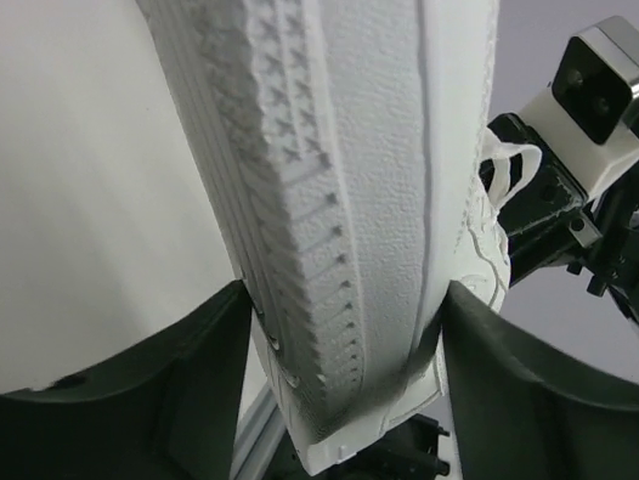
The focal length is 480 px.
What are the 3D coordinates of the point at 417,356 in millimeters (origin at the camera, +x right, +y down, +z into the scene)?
(28, 33, 133)

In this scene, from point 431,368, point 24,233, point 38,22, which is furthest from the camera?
point 38,22

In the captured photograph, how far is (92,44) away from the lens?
411mm

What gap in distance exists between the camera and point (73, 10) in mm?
394

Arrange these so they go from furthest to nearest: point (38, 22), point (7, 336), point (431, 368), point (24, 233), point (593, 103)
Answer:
point (38, 22), point (24, 233), point (7, 336), point (593, 103), point (431, 368)

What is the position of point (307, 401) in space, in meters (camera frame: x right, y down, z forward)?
(-0.003, 0.044, 0.131)

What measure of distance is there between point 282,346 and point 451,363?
0.042 meters

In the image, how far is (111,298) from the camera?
0.354 metres

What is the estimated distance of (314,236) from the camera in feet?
0.291

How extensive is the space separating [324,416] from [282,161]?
8.5 cm

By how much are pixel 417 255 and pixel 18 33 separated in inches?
16.47

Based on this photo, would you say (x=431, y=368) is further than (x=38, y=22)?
No

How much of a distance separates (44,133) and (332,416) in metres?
0.337

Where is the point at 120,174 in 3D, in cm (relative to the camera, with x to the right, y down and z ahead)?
(-17.4, -5.8, 42.3)

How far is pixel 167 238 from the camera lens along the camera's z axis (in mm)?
444

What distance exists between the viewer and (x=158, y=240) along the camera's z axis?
0.432 m

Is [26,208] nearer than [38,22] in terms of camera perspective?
Yes

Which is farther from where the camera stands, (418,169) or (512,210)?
(512,210)

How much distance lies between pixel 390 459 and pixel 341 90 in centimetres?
33.5

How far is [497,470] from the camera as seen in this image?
81 millimetres

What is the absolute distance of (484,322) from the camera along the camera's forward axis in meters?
0.103

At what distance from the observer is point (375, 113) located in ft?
0.252

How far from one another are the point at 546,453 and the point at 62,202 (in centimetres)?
36.5
